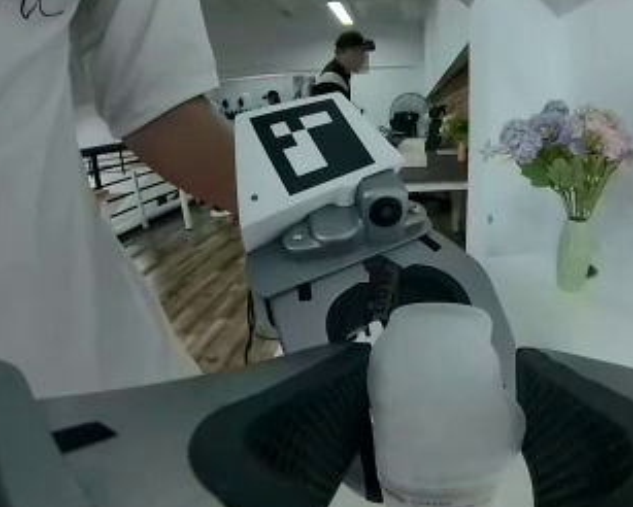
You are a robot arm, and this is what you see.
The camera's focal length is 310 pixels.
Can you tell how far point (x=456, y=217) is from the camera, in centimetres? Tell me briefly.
The estimated depth of point (x=456, y=217) from the camera is 275.0 cm.
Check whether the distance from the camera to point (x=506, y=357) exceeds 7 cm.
Yes.
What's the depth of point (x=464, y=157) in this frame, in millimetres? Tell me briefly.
The distance from the camera to point (x=464, y=157) is 1783 mm.
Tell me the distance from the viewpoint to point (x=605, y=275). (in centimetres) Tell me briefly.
The camera sees point (x=605, y=275) at a depth of 40.5 cm.
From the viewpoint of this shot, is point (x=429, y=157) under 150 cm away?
No.
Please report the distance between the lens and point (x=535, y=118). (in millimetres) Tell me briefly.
Point (x=535, y=118) sits 335 mm from the camera.
